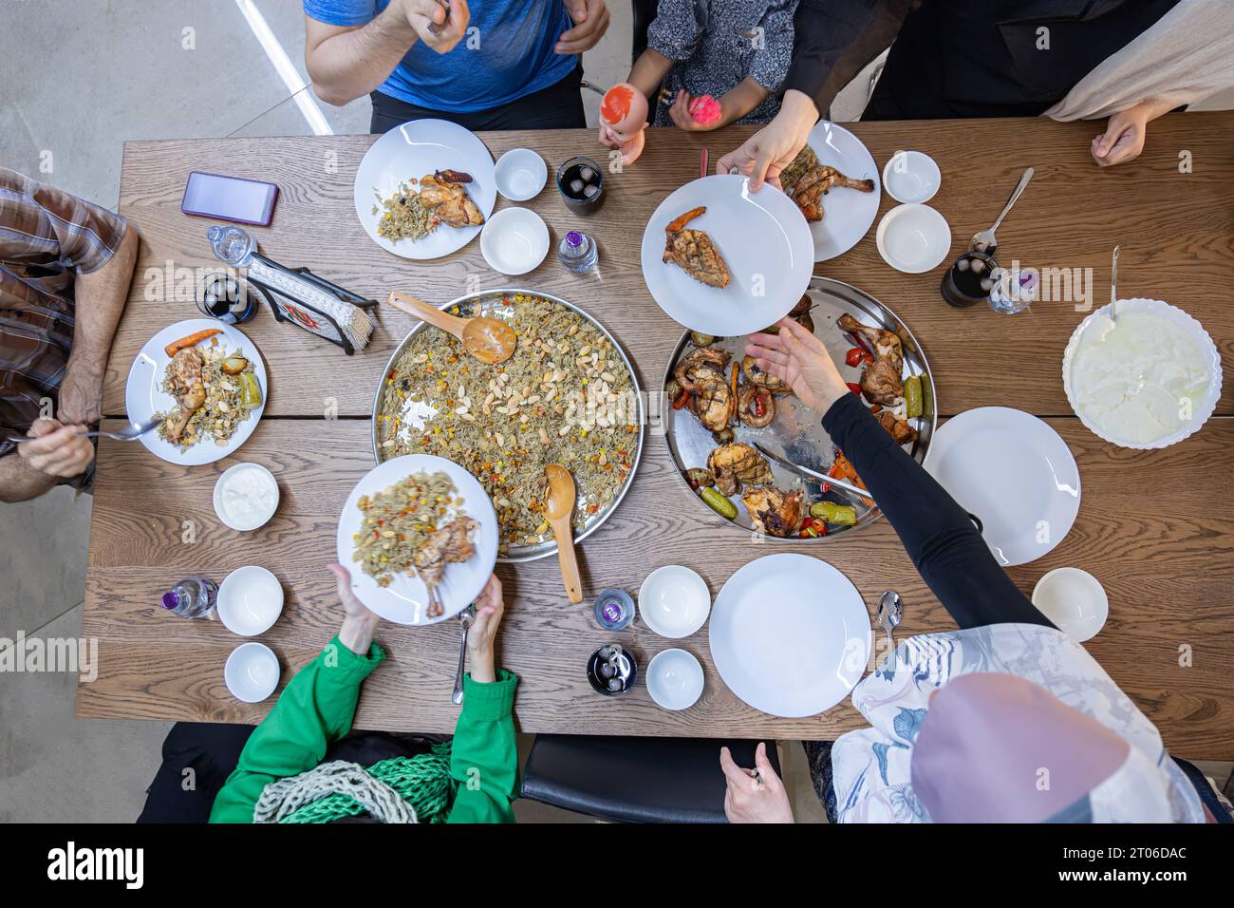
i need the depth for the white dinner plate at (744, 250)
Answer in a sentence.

The z-distance from the camera to the white dinner plate at (744, 250) is 121.4 cm.

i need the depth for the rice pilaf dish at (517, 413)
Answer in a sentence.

The z-distance from the camera to the rice pilaf dish at (517, 413) is 123.1 cm.

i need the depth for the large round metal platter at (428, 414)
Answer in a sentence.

The z-distance from the camera to the large round metal platter at (428, 414) is 124.4 cm.

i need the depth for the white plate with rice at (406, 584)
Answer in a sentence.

The z-distance from the camera to the white plate with rice at (406, 584) is 113.9 cm.

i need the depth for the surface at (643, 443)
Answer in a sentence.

The z-distance from the camera to the surface at (643, 443) is 121.1 cm.

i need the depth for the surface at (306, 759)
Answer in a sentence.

The z-distance from the camera to the surface at (306, 759) is 120.2 cm.

